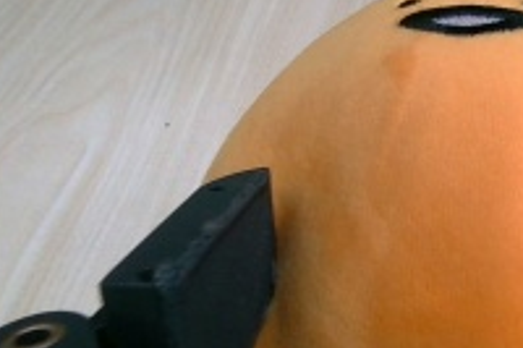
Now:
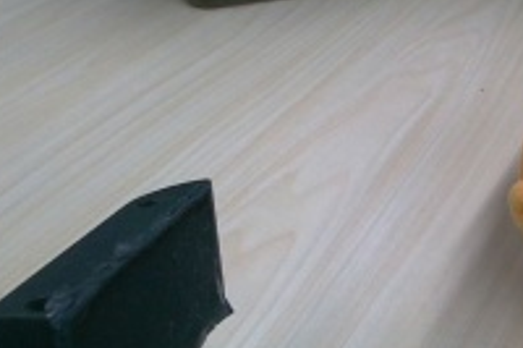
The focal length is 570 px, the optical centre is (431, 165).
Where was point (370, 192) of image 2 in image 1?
out of view
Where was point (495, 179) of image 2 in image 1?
hidden
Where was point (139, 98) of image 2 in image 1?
out of view
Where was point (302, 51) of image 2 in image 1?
out of view
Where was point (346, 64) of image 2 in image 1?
out of view
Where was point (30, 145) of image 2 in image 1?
out of view
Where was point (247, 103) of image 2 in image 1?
out of view
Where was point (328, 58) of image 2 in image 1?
out of view
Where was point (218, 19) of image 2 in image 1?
out of view
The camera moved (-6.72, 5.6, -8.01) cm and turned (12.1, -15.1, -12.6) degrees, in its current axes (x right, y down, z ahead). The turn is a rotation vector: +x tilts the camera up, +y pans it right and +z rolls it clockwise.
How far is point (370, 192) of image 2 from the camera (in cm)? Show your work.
Match in image 1: out of view, so can't triangulate
Depth: about 25.6 cm
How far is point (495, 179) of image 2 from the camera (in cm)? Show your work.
Match in image 1: hidden, so can't triangulate
Depth: about 26.2 cm
